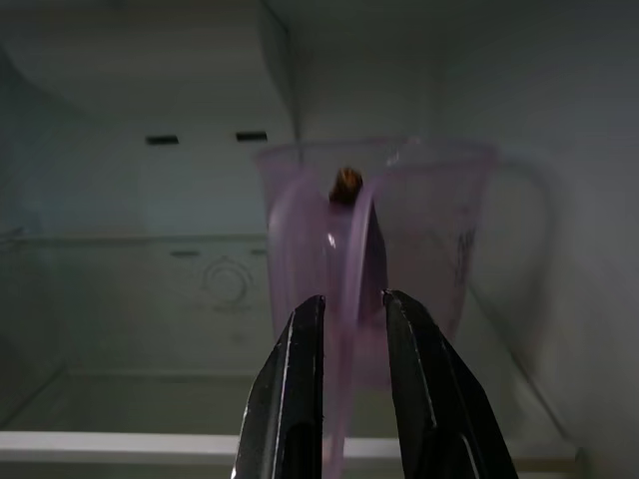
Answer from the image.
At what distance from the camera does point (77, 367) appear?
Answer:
About 48.5 centimeters.
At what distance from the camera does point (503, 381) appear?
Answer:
About 21.3 centimeters.
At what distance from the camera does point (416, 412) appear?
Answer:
About 7.3 centimeters.
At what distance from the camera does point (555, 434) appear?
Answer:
About 16.3 centimeters.
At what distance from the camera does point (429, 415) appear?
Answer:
About 6.7 centimeters.
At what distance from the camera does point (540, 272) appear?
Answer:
About 18.2 centimeters.
